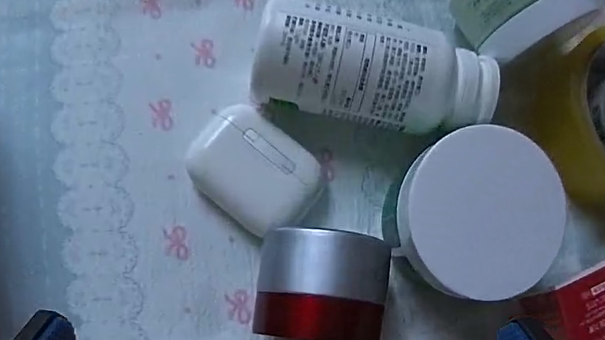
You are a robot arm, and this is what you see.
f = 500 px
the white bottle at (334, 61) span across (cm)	4.4
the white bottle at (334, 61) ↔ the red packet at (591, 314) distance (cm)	15.6
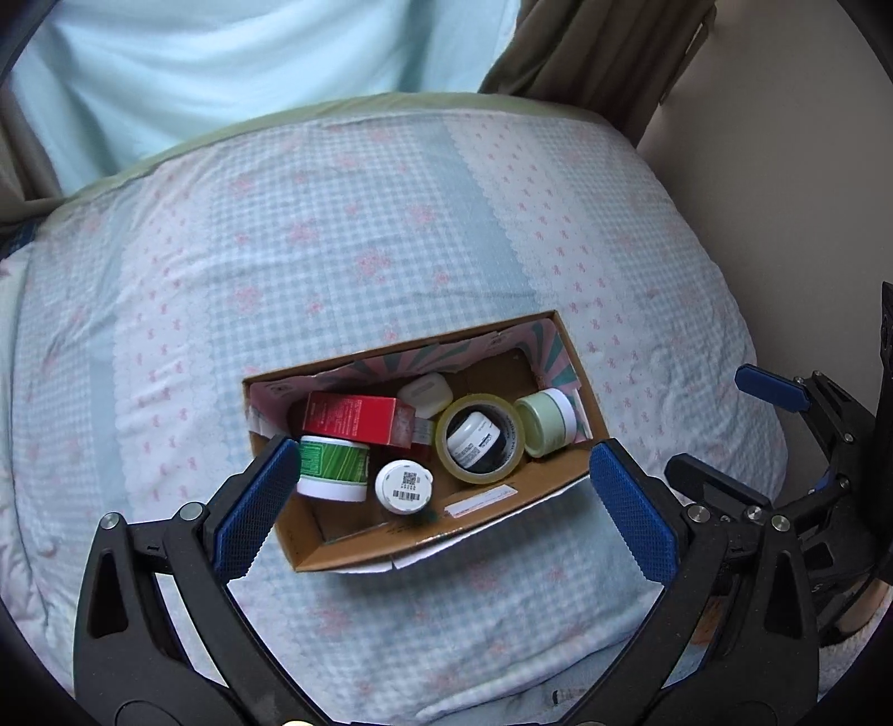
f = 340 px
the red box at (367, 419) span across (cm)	4.2
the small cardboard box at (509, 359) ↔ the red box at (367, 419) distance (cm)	19.8
